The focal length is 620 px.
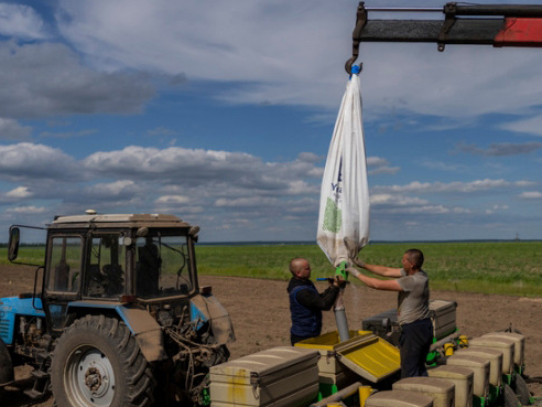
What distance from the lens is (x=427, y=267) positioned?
4125 cm

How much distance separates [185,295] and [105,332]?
1295mm

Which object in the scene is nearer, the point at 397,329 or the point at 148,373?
the point at 148,373

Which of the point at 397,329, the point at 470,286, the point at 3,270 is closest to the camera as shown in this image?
the point at 397,329

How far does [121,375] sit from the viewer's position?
6.36 meters

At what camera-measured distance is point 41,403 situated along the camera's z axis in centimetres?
813

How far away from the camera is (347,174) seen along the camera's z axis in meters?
6.45

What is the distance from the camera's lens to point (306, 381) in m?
5.63

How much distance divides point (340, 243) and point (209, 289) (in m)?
2.19

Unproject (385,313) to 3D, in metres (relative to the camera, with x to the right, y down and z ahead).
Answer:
(1.66, 1.60, 8.97)

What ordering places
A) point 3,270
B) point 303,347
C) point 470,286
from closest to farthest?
point 303,347, point 470,286, point 3,270

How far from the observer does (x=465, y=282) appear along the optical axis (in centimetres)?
2480

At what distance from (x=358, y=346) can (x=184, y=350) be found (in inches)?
77.2

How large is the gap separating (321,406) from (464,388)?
162 cm

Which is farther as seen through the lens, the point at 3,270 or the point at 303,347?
the point at 3,270

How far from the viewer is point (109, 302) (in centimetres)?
691

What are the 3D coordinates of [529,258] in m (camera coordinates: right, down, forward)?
(23.77, 5.07, 56.89)

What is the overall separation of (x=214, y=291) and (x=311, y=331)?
50.6ft

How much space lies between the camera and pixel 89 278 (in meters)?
7.20

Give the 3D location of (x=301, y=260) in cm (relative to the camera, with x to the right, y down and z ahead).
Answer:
(35, 66, 716)

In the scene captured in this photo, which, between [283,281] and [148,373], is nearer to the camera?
[148,373]

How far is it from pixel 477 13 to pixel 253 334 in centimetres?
870

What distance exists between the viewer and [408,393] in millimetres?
5506
